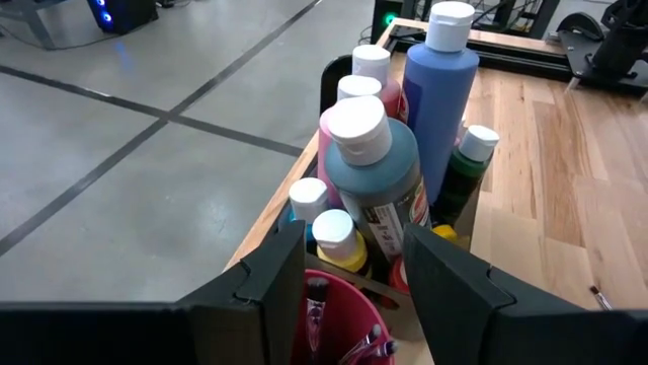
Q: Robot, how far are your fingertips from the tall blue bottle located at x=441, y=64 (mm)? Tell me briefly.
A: The gap is 161 millimetres.
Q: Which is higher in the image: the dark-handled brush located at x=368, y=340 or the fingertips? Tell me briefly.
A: The fingertips are higher in the image.
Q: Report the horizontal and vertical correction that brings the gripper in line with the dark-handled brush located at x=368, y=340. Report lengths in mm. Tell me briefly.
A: The move is 8 millimetres right and 57 millimetres down.
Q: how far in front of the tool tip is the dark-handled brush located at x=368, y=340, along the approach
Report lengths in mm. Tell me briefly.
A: 14 millimetres ahead.
